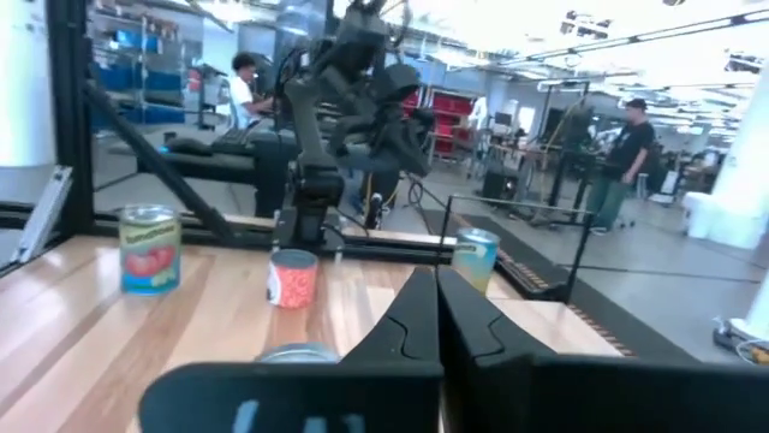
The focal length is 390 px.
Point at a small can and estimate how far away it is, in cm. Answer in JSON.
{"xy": [150, 227], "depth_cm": 46.6}
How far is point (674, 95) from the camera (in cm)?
436.6
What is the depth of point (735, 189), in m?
4.26
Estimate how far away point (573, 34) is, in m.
4.40
